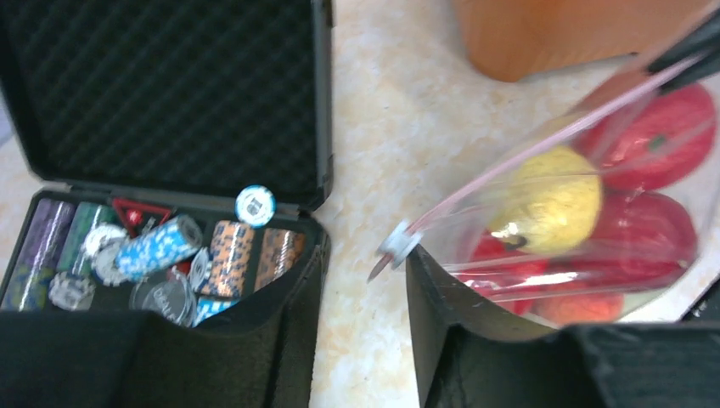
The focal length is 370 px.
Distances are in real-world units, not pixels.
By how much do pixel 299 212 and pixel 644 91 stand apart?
0.291 metres

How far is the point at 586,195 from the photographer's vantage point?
8.29 inches

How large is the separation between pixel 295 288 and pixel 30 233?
17.06 inches

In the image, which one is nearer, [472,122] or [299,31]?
[299,31]

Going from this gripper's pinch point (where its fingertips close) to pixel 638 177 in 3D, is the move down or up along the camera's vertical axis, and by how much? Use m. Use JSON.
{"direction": "up", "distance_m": 0.036}

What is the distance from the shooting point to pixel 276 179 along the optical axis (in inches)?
14.47

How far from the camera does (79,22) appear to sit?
338 millimetres

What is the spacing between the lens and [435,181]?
1.330 ft

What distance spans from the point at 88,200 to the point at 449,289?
1.403 feet

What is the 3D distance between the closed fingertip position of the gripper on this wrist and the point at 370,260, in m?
0.247

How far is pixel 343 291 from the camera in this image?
1.272 feet

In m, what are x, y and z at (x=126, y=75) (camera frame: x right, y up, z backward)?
(-0.233, 0.126, -0.354)

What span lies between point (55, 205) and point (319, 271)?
0.406 meters

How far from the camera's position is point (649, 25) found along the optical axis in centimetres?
33.4

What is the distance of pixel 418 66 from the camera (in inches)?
17.42

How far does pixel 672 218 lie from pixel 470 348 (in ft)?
0.803

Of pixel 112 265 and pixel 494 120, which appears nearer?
pixel 112 265

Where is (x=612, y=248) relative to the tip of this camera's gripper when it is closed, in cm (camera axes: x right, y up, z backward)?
(15.1, -0.8, -7.3)

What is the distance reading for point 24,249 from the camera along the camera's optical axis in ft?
1.225

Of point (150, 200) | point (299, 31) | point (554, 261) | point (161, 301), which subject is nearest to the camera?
point (554, 261)

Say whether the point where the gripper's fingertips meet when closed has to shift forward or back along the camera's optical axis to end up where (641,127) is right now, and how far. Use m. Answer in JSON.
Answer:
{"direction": "forward", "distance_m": 0.064}

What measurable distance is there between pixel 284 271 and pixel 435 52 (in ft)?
1.027

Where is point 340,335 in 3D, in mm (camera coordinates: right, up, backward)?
(-27, -135, -377)

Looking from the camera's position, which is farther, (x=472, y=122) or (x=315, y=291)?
(x=472, y=122)

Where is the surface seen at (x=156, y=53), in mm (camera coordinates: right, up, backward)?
(-196, 140, -340)

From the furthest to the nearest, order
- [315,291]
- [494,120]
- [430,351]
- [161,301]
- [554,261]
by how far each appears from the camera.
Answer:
[494,120], [161,301], [554,261], [315,291], [430,351]

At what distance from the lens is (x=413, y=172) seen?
41.1 cm
